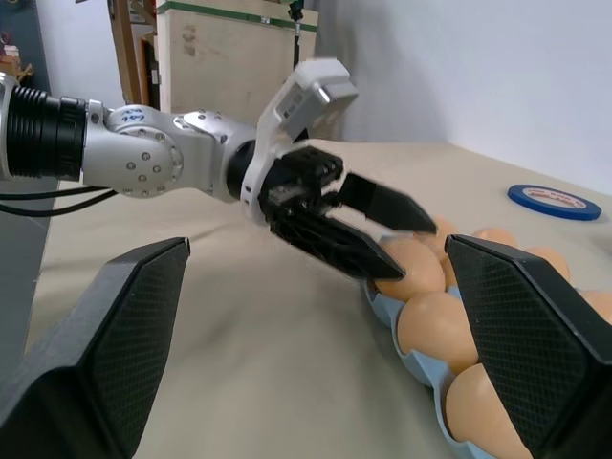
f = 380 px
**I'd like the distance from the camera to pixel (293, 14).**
0.963 m.

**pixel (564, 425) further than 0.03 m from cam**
Yes.

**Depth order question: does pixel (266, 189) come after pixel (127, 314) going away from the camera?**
Yes.

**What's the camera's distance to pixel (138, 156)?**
0.244 m.

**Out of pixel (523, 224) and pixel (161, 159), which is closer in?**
Pixel (161, 159).

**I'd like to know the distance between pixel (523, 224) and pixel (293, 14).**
0.790 m.

